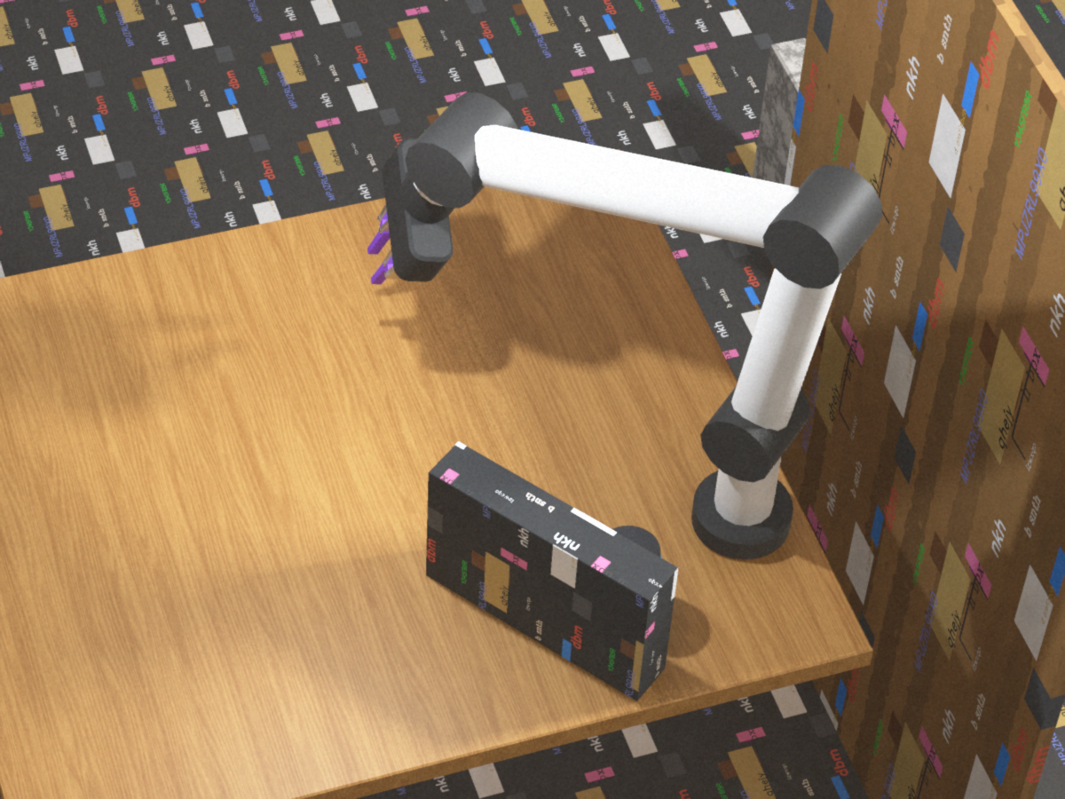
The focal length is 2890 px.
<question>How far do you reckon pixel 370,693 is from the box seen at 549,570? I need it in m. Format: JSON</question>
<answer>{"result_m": 0.24}</answer>
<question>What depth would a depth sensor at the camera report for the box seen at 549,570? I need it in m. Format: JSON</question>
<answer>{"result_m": 3.01}</answer>
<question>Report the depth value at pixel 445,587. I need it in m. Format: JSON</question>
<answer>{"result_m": 3.16}</answer>
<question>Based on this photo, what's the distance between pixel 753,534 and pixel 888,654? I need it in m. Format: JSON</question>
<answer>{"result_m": 0.69}</answer>
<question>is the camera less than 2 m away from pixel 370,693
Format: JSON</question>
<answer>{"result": false}</answer>
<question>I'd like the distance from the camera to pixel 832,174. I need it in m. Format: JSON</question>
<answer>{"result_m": 2.84}</answer>
